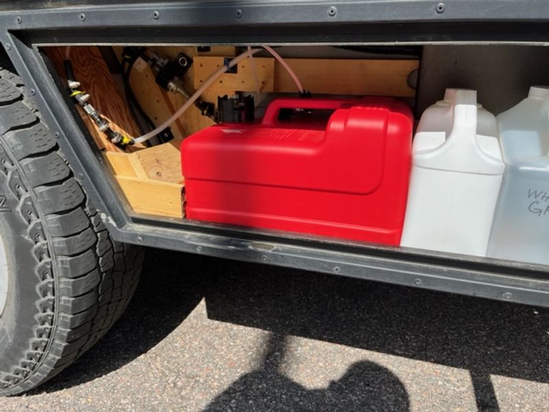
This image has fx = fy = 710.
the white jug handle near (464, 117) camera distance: 3.8 ft
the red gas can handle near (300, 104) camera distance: 4.4 ft
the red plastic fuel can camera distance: 4.0 ft
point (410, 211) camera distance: 3.9 ft
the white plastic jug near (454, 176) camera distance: 3.8 ft
